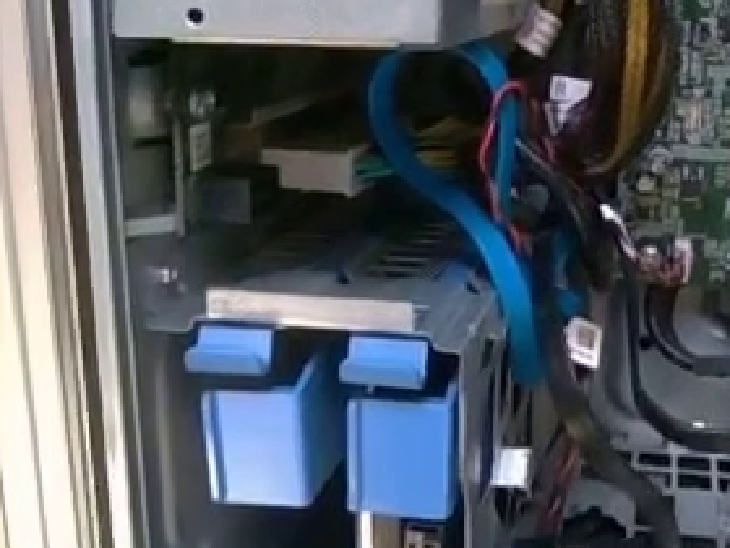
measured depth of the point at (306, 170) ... 10.1 inches
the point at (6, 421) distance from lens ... 17.3 inches
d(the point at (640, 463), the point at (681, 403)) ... 1.1 inches
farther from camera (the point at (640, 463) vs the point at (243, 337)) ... The point at (640, 463)
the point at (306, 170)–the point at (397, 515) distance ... 3.5 inches
